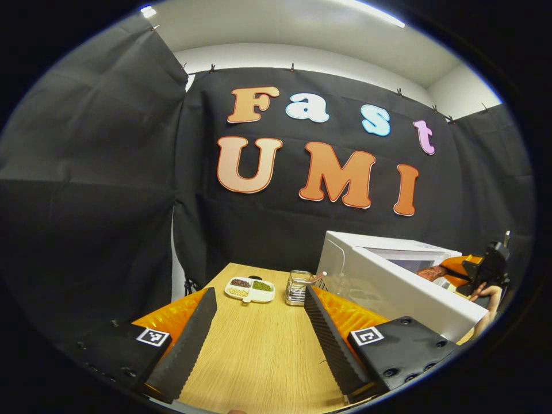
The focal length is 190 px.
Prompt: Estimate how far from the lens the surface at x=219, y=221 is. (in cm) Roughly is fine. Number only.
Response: 93

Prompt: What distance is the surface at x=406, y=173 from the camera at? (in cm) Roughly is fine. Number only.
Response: 86

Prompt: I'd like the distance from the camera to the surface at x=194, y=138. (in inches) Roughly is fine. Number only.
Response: 37

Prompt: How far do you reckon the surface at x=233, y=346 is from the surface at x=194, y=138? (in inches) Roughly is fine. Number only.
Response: 44

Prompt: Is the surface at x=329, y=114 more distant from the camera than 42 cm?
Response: Yes.

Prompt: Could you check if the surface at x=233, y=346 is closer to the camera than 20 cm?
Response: No.

